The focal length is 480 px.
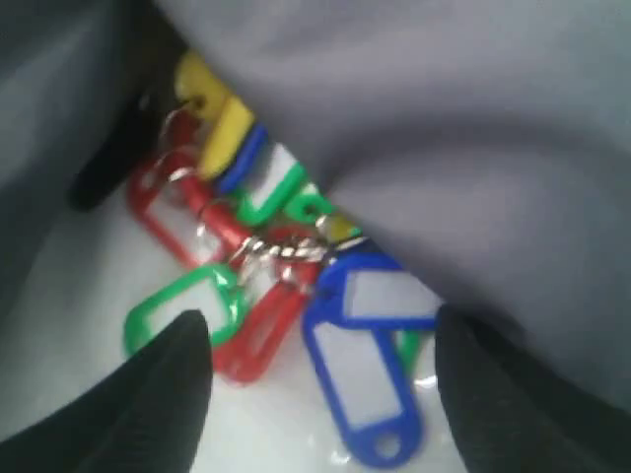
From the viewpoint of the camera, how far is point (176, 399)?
0.10 meters

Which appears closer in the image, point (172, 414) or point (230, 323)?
point (172, 414)

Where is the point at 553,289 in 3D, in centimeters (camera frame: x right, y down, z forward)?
(4.9, 1.5, 10.0)

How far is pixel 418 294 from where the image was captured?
0.13m

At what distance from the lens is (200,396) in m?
0.11

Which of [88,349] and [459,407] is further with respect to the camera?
[88,349]

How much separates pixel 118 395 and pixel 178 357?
0.057 ft

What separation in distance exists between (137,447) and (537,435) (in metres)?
0.06

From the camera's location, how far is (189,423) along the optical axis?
104 mm

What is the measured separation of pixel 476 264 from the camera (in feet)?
0.33

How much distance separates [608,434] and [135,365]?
7.7 cm

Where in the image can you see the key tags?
(280,267)

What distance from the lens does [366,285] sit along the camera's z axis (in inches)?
5.32

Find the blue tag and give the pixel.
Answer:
(359, 375)

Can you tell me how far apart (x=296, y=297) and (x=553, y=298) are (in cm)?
7.0

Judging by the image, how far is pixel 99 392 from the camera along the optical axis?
82mm

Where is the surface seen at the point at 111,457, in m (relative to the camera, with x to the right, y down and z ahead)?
(-0.028, 0.033, 0.068)

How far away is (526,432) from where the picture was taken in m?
0.07

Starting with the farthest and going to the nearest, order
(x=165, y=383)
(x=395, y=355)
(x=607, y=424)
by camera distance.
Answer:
1. (x=395, y=355)
2. (x=165, y=383)
3. (x=607, y=424)
